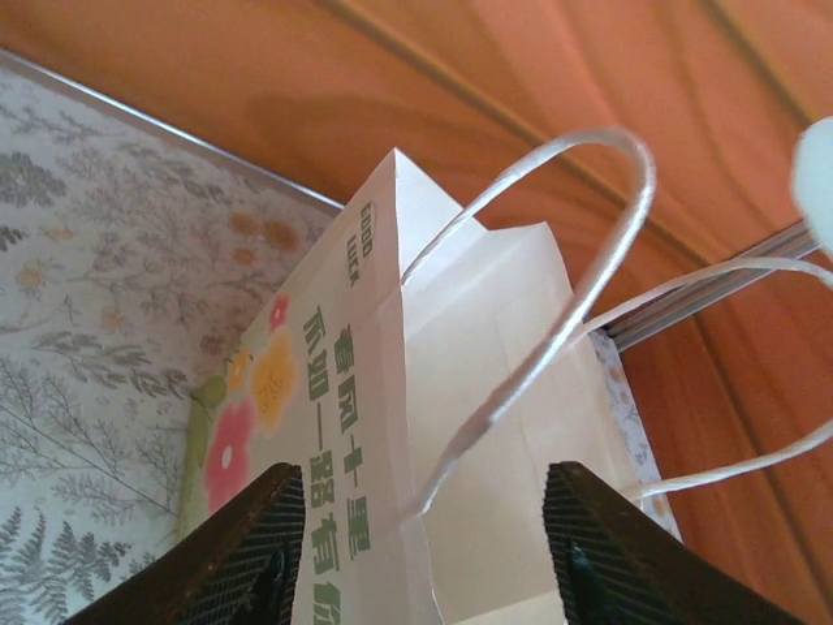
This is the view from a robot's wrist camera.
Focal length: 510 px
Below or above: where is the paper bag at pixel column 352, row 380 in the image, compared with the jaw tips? Above
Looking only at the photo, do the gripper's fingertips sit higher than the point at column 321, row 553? Yes
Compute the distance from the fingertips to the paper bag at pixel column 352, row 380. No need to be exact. Around 0.10 m
